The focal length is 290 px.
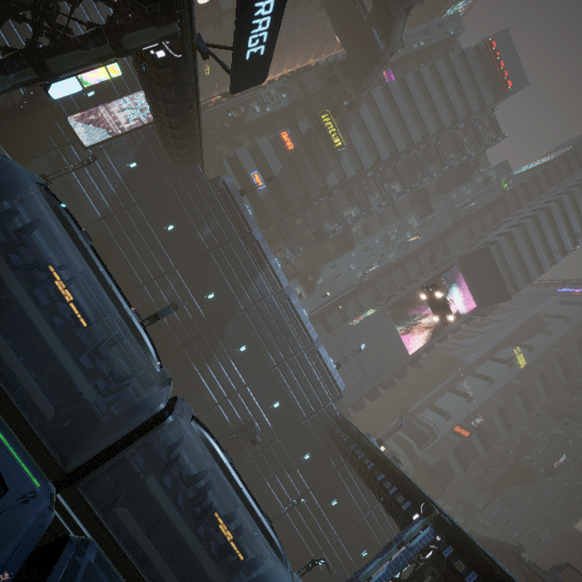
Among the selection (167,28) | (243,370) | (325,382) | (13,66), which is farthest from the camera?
(325,382)

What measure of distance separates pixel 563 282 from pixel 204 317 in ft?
306

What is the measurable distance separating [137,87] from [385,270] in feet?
131

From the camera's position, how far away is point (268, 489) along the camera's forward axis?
26.6 metres

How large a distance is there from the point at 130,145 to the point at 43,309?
20.4m

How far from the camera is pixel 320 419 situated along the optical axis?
2809 cm

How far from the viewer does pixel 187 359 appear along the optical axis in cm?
2472

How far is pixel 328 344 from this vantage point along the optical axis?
40.0 m

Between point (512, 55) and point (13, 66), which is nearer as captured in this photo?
point (13, 66)

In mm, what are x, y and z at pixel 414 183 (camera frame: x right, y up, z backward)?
(19756, 17277, -46656)

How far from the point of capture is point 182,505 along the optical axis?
28.8 feet

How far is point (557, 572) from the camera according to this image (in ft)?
96.0

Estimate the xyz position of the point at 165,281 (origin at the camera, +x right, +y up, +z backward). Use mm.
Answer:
(-10413, 795, -24234)

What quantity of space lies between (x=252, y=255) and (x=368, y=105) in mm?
29733

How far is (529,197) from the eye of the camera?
177ft

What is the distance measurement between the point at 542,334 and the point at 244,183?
227 feet

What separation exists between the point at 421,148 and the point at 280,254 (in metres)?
26.2

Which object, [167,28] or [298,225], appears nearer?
[167,28]

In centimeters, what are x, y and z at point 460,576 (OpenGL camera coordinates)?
(779, -1310, -1337)

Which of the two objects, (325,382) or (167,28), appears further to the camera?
(325,382)

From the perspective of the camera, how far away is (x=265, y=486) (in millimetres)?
26531

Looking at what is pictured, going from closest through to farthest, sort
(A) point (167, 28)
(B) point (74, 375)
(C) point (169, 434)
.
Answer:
1. (B) point (74, 375)
2. (A) point (167, 28)
3. (C) point (169, 434)

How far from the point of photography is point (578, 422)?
196 feet
